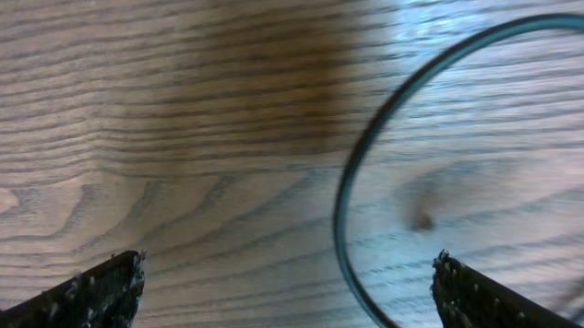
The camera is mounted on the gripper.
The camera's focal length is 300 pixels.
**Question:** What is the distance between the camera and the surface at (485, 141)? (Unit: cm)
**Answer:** I'd estimate 9.6 centimeters.

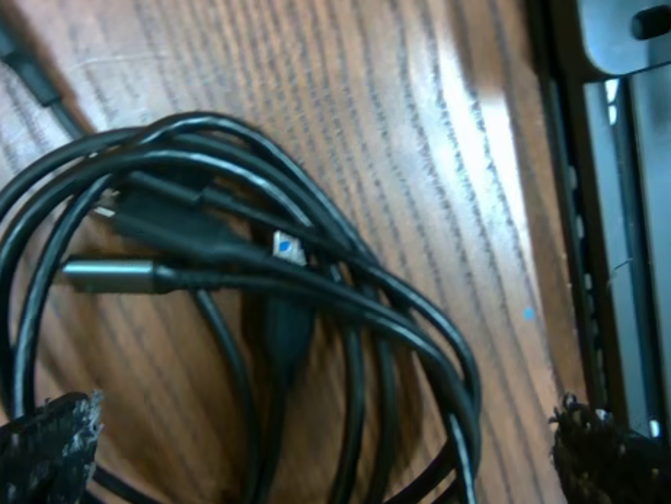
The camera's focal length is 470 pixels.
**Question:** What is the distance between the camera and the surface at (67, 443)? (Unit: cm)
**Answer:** I'd estimate 8.3 centimeters.

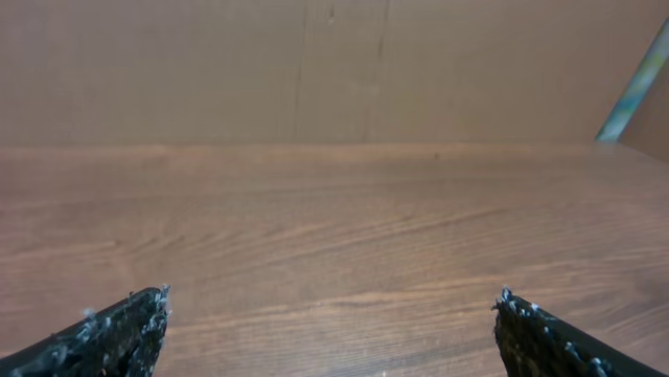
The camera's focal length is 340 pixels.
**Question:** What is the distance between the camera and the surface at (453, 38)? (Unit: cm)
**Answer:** I'd estimate 64.7 centimeters.

